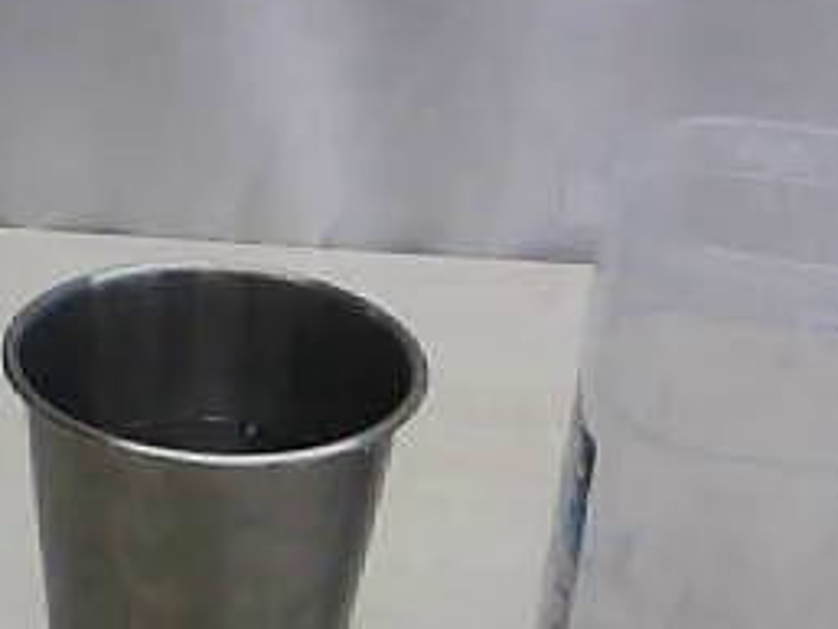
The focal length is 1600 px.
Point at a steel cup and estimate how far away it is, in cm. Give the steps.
Position in the image: (207, 529)
Endpoints: (38, 542), (381, 495)
Size in pixels = sqrt((381 - 38)^2 + (542 - 495)^2) = 346 px
True size: about 7.3 cm
Depth = focal length * true size / size in pixels = 1600 * 7.3 / 346 = 33.8 cm
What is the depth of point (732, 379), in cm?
28.9
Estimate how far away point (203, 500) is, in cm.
30.7
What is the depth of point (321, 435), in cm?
36.8
